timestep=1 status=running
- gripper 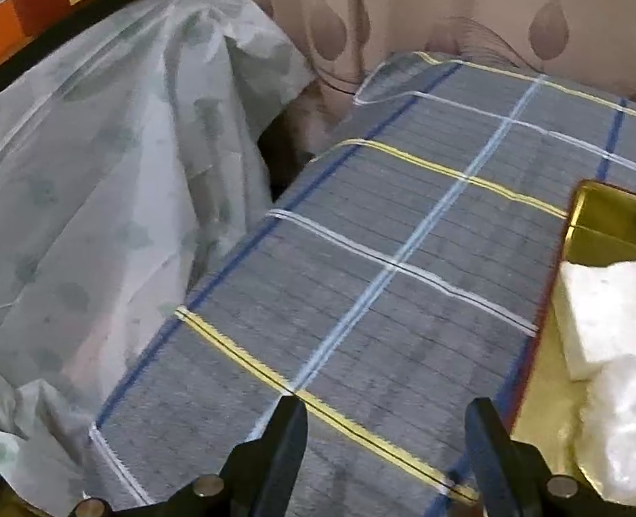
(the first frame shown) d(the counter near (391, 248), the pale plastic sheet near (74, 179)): 20.6 inches
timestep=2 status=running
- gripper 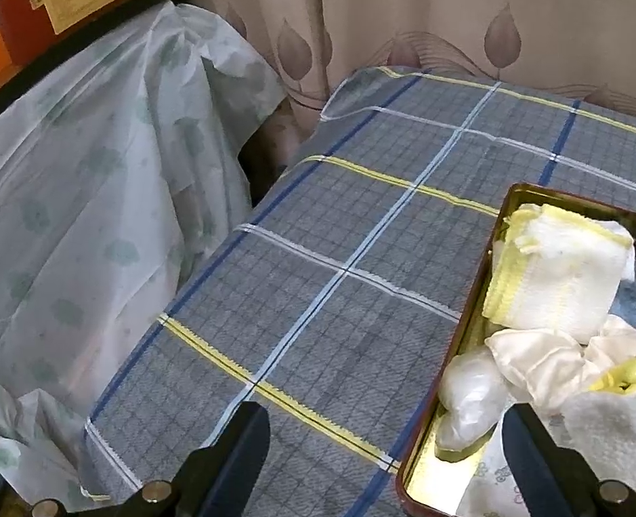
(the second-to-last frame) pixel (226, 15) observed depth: 24.9 inches
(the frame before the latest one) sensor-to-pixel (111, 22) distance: 19.8 inches
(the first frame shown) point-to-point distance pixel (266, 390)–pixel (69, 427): 23.3 inches
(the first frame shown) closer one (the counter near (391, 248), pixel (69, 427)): The counter near (391, 248)
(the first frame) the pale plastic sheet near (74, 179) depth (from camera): 22.0 inches
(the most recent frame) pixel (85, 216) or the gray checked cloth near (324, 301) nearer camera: The gray checked cloth near (324, 301)
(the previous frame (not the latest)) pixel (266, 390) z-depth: 9.3 inches
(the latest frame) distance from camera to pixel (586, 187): 12.8 inches
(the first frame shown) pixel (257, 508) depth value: 2.8 inches
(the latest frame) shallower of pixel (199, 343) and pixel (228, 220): Pixel (199, 343)
